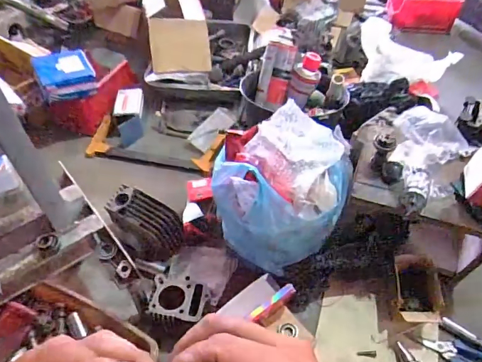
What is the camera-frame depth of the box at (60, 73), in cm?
106.0
